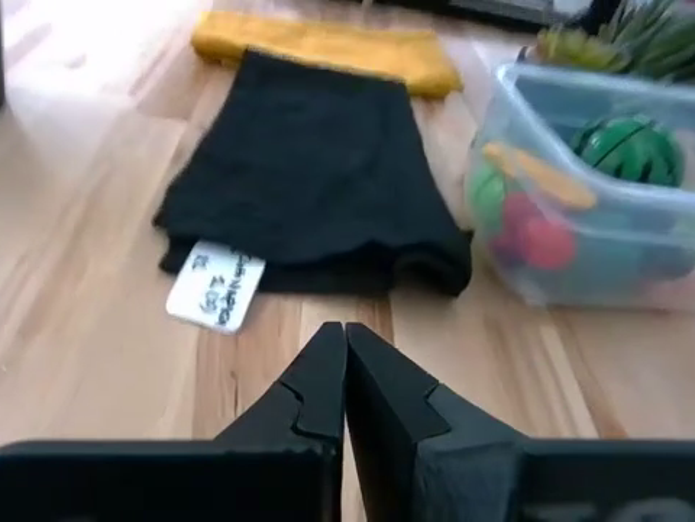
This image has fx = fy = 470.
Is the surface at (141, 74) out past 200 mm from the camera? yes
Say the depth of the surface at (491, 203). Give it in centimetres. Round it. The depth is 26 cm.
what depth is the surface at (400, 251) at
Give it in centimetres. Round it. I'd say 22 cm.
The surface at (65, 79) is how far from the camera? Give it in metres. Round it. About 0.32 m.
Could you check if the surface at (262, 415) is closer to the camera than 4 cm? no
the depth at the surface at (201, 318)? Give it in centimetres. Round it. It's roughly 20 cm from the lens.
